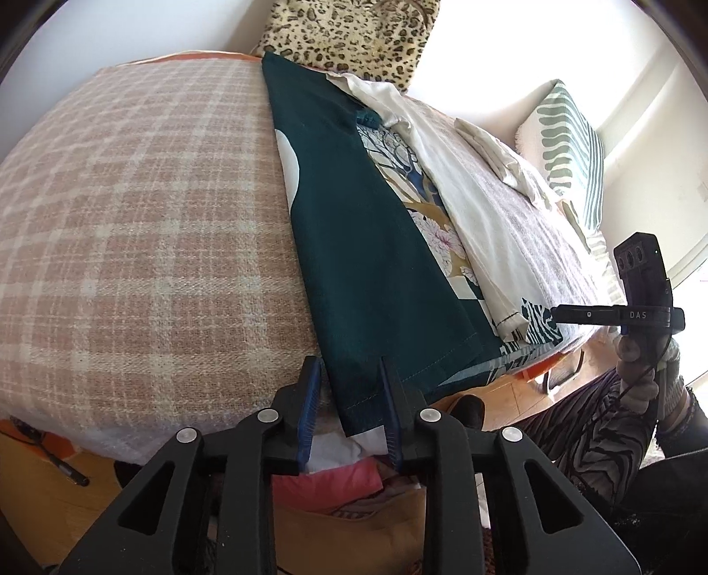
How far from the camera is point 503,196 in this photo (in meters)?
0.377

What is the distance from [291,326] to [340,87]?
16.02 inches

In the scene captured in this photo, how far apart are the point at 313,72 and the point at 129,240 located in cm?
44.1

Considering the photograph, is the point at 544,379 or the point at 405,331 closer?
the point at 405,331

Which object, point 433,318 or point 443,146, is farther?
point 443,146

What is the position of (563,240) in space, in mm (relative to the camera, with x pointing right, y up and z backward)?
(470, 117, -451)

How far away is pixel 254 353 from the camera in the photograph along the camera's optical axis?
120mm

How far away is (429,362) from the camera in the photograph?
0.157m

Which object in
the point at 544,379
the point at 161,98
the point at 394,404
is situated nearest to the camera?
the point at 394,404

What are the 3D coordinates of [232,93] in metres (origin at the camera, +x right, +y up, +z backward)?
(-0.143, 0.248, -0.246)

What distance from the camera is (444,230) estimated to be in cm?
23.1

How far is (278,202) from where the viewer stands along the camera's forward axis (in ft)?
0.569

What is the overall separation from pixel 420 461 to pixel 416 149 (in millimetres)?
339

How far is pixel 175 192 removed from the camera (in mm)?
146

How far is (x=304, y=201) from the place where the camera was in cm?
17.5

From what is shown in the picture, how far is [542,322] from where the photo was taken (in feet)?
0.738

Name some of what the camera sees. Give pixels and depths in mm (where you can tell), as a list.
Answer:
- bed (132, 230): 121 mm
- leopard-print cushion (349, 31)

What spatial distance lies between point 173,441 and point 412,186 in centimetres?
27.1
